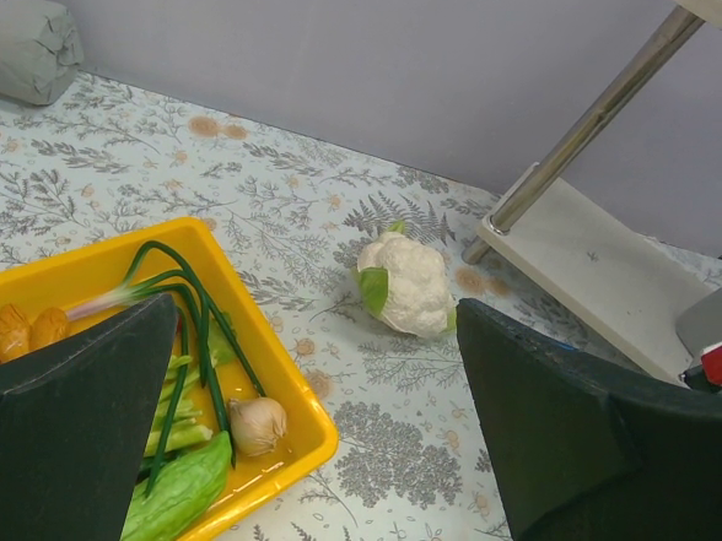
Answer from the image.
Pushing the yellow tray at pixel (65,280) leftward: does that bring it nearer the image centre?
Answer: no
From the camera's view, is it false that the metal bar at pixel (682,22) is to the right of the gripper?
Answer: no
